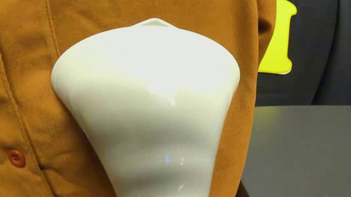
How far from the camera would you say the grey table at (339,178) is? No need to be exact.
That's 16 cm.
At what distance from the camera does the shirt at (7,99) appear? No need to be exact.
10 cm or so.
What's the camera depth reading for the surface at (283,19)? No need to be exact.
61 cm, roughly.
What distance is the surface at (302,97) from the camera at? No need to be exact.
Looks like 79 cm.
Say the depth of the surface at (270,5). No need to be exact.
Approximately 12 cm.
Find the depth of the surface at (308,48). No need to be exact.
It's about 69 cm away.
